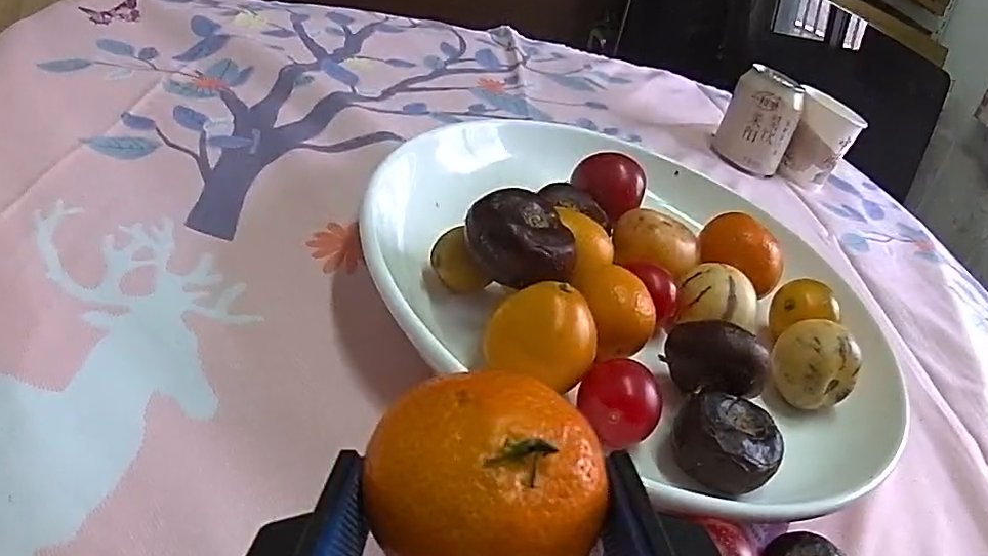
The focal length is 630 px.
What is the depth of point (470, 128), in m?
0.314
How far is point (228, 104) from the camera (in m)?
0.353
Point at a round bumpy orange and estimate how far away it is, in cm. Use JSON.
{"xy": [482, 486], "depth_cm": 9.7}
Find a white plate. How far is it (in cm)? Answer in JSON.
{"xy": [840, 453], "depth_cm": 22.4}
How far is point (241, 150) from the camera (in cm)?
31.3
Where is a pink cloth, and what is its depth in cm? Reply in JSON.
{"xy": [140, 338], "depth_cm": 19.2}
